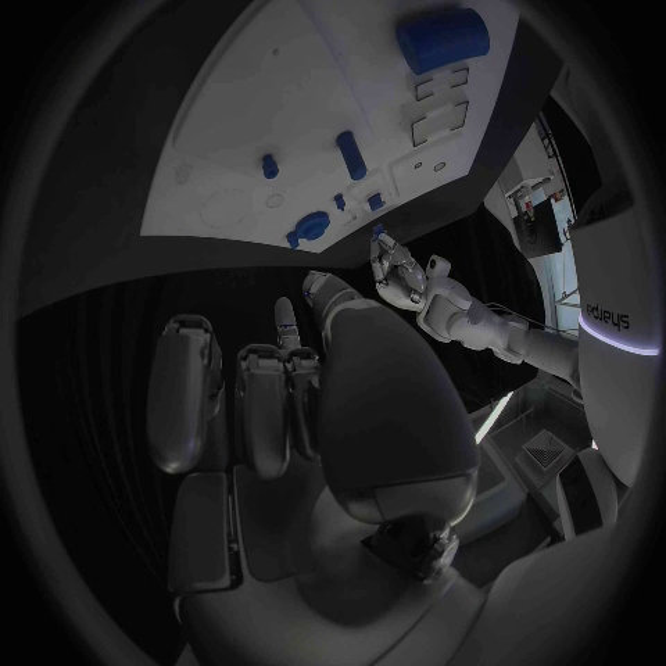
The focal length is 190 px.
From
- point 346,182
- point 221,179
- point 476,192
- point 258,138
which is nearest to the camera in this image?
point 258,138

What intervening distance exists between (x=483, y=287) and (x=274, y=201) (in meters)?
1.459

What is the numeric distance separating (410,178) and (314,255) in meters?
0.323

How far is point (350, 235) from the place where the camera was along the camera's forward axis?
1.521ft

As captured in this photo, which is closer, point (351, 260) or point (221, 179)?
point (221, 179)

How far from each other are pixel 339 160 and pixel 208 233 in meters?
0.186

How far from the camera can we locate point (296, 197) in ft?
0.751

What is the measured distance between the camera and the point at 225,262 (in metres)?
0.317

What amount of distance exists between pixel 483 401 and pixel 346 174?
148.1 centimetres

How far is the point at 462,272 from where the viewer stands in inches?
42.46

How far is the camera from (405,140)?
174 mm

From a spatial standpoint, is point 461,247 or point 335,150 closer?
point 335,150

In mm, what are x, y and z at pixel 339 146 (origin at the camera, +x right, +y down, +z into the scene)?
(10, -139, 140)

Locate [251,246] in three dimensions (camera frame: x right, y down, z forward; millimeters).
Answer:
(-139, -126, 308)

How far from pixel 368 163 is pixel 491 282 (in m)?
1.422

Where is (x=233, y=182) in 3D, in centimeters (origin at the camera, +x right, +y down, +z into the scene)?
(-9.9, -12.7, 15.6)

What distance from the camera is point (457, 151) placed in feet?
0.635

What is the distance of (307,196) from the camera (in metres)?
0.236

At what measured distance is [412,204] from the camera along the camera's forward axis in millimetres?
381

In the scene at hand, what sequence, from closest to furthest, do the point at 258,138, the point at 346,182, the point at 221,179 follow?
the point at 258,138, the point at 221,179, the point at 346,182

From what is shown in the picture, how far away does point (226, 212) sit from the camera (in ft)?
0.635

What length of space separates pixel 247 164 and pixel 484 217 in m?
1.656
